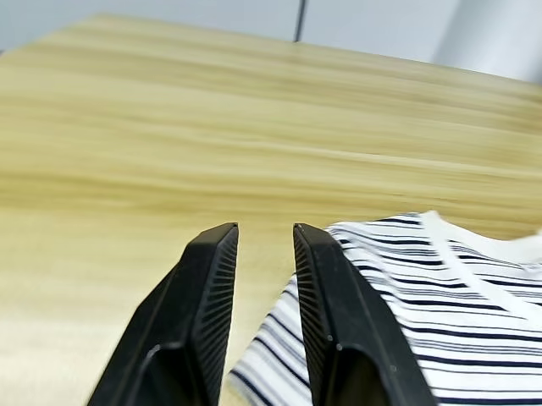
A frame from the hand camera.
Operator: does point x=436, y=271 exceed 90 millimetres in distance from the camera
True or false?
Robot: true
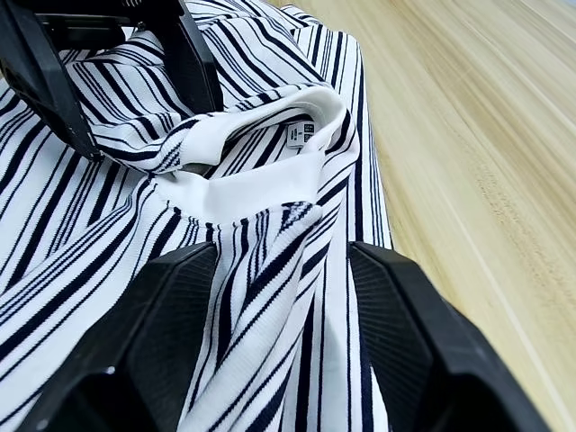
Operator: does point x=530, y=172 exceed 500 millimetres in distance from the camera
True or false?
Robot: false
